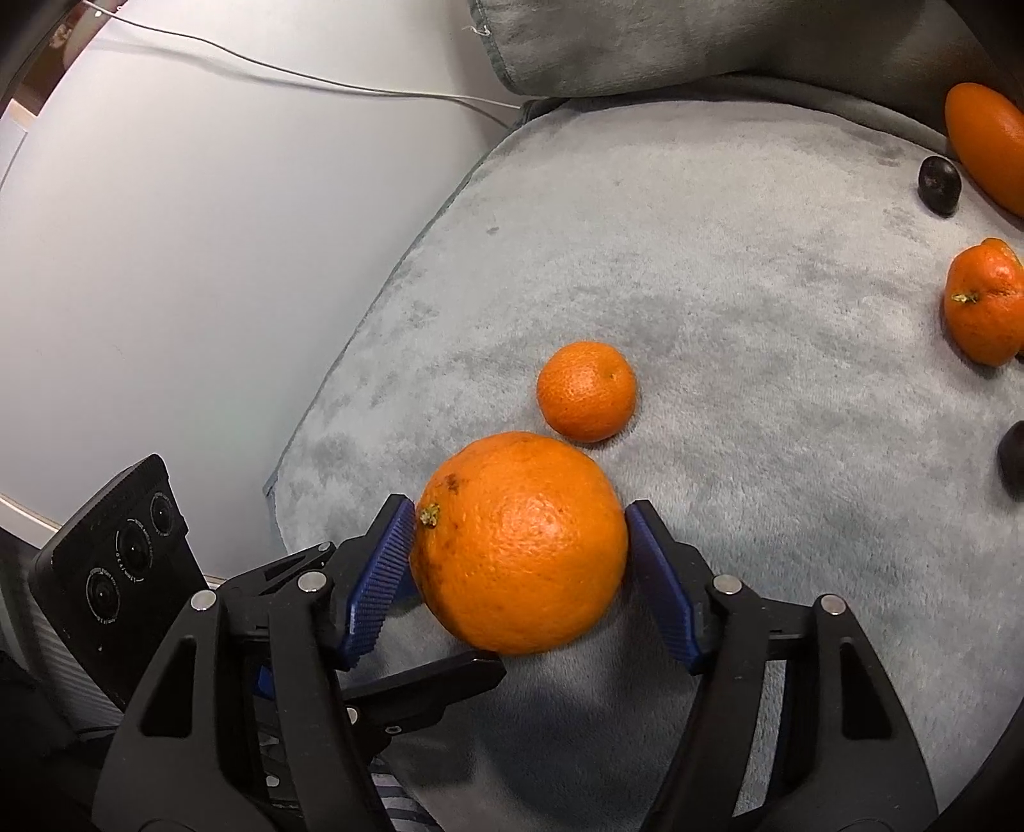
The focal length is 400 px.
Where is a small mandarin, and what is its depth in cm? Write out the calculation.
Location: (585, 390)
Edges: (553, 354), (622, 430)
Apparent size = √((622 − 553)² + (430 − 354)²) = 103 px
Actual size ≈ 3.6 cm
Distance = focal length × actual size ÷ apparent size = 400 × 3.6 ÷ 103 = 14.0 cm
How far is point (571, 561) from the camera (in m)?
0.093
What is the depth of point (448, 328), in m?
0.225
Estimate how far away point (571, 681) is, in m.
0.111
